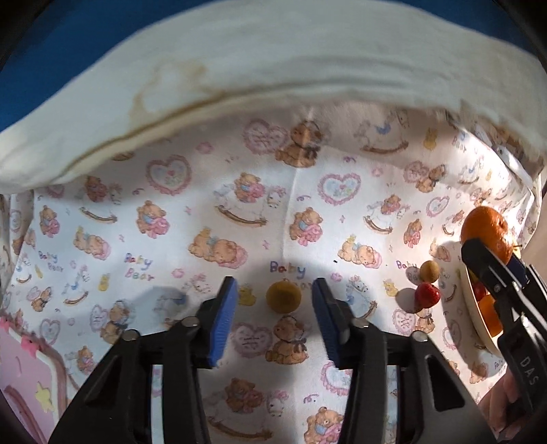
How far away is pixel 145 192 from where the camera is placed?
5.46 inches

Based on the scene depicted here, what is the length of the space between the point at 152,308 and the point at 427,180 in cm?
25.7

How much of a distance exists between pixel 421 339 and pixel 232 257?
0.474ft

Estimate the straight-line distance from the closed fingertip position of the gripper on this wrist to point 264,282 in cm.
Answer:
3.0

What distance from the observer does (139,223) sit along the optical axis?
0.15 meters

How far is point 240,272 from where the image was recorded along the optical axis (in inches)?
6.38

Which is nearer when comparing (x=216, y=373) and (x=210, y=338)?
(x=210, y=338)

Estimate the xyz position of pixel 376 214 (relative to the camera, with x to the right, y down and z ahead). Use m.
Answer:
(0.098, -0.012, 0.181)

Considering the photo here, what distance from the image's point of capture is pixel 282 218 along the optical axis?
172 millimetres

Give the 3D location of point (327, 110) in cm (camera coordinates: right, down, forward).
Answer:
(3.3, -7.2, 11.1)

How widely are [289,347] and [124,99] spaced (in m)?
0.16

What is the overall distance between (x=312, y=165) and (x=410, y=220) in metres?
0.13

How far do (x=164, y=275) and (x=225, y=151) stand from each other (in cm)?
10.7

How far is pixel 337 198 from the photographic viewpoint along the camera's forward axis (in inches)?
6.55

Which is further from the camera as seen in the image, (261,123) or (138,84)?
(261,123)

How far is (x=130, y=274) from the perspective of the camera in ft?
0.47

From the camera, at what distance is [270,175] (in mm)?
147

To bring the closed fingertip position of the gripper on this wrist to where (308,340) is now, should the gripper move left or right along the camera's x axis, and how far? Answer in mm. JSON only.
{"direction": "right", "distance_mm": 26}

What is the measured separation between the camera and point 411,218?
0.19 m

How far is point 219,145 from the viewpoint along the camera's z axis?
12.7 centimetres

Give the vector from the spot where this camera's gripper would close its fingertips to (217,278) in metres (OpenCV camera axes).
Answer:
(-0.042, 0.005, 0.025)

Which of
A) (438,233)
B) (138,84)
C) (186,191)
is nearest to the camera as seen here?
(138,84)

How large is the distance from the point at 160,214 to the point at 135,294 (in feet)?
0.22

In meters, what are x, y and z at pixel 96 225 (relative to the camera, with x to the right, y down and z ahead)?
(-0.159, -0.002, 0.141)

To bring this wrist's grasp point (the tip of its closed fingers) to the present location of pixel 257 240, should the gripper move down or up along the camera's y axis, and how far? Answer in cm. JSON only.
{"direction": "up", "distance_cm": 2.4}

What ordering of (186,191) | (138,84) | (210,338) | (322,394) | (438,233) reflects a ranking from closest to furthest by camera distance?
(138,84), (210,338), (322,394), (186,191), (438,233)

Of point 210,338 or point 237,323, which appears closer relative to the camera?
point 210,338
